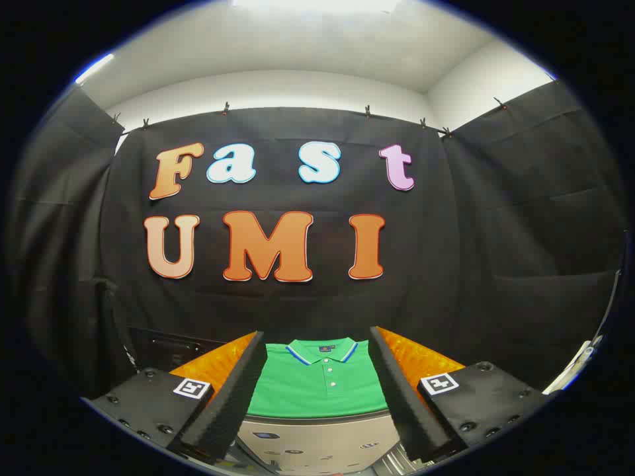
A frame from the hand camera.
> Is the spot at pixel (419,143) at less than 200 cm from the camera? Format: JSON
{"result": true}
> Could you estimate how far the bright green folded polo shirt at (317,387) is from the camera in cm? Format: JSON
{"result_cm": 30.4}
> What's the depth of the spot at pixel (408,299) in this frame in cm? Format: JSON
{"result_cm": 93.8}
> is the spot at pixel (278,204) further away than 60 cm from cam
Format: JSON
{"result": true}
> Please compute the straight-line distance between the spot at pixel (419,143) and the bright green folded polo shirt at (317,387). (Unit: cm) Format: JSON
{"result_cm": 136.8}
